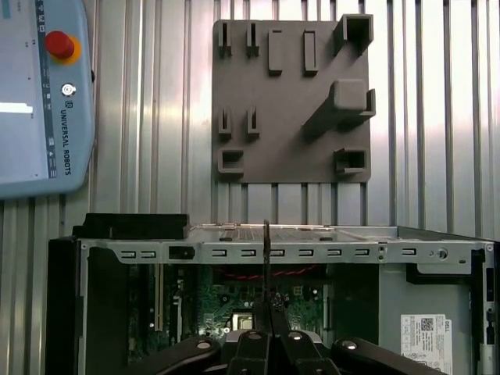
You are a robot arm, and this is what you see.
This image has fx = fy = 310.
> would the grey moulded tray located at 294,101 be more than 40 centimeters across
no
